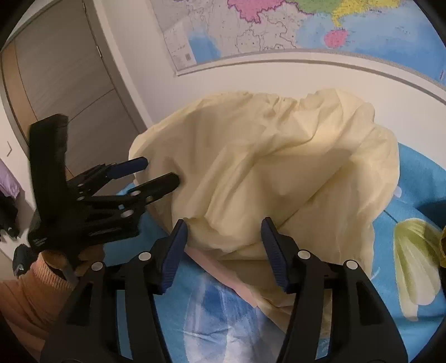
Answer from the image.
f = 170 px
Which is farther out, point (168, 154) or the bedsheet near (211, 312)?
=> point (168, 154)
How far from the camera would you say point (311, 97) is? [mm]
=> 166 mm
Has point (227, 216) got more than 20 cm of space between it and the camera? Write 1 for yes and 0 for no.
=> 0
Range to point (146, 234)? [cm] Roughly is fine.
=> 23 cm
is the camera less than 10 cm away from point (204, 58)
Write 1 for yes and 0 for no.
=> 0
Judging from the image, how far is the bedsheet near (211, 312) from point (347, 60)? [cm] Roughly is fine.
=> 33 cm
